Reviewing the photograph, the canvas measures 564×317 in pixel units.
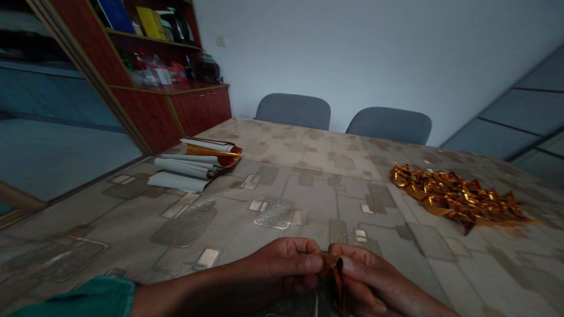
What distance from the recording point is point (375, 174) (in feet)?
1.453

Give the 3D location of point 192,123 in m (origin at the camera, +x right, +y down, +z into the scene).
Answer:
(-0.730, -0.388, 1.286)

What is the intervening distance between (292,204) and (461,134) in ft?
6.832

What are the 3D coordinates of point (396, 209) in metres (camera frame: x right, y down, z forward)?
(0.263, 0.157, 0.333)

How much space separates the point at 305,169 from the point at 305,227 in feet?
0.676

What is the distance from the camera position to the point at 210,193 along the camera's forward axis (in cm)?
34.2

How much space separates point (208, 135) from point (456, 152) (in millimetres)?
1100

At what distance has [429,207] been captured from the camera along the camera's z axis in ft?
1.093

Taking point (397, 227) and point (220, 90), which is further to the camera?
point (220, 90)

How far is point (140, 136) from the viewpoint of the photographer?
130.0 cm

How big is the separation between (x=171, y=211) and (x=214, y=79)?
1.659 metres

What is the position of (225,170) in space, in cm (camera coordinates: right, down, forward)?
(-14.5, 4.2, 41.2)

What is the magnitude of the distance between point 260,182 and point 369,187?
288mm

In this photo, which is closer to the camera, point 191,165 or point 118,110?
point 191,165

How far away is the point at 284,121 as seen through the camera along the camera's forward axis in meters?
0.781

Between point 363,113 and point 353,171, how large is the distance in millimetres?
498

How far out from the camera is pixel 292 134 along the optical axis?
656 mm

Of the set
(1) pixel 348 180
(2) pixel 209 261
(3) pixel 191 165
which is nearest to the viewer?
(2) pixel 209 261

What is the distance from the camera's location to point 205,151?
1.395ft

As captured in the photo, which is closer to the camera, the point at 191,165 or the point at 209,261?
the point at 209,261

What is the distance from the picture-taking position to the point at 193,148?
43.6cm

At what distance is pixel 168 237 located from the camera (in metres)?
0.261

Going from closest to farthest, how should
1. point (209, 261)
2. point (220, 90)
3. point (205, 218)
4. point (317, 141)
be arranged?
point (209, 261), point (205, 218), point (317, 141), point (220, 90)
